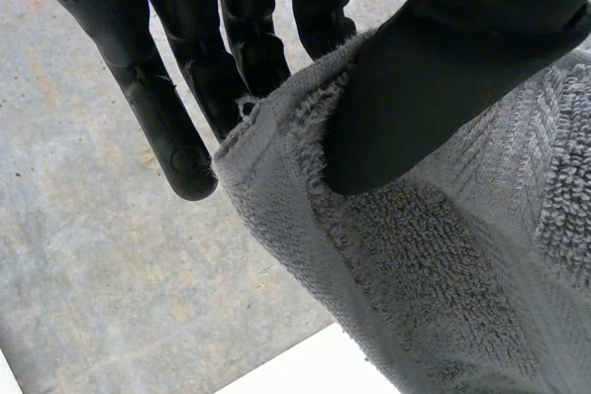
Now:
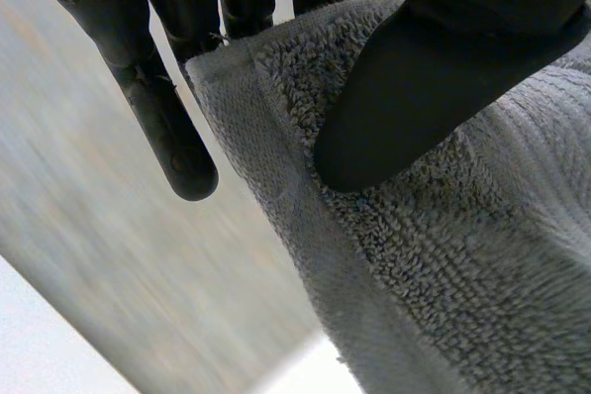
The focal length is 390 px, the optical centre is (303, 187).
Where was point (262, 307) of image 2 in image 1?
[165, 352]
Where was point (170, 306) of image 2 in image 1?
[85, 331]
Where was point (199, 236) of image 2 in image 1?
[129, 275]
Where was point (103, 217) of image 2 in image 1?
[53, 240]
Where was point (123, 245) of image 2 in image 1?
[62, 267]
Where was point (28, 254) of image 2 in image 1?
out of view
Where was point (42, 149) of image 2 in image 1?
[22, 173]
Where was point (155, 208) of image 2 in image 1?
[100, 243]
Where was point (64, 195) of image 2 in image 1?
[27, 214]
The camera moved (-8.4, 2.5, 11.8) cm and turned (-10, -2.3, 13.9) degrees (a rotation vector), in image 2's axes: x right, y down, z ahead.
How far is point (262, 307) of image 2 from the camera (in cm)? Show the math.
In image 1: (165, 352)
Lens distortion: small
With the camera's turn undone = (165, 352) rotated by (10, 2.3, -13.9) degrees = (222, 300)
Disparity in x = 222 - 262 = -40 px
Pixels from centre = 222 - 303 = -81 px
Depth = (focal length * move right - pixels from centre * move ahead) / disparity = (390 * (-8.4) - (-81) * 11.8) / (-40) = (-3276 - (-955.8)) / (-40) = -2320.2 / (-40) = 58.0 cm
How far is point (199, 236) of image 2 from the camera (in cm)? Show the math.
In image 1: (129, 275)
Lens distortion: small
With the camera's turn undone = (129, 275) rotated by (10, 2.3, -13.9) degrees = (169, 241)
Disparity in x = 169 - 199 = -30 px
Pixels from centre = 169 - 303 = -134 px
Depth = (focal length * move right - pixels from centre * move ahead) / disparity = (390 * (-8.4) - (-134) * 11.8) / (-30) = (-3276 - (-1581.2)) / (-30) = -1694.8 / (-30) = 56.5 cm
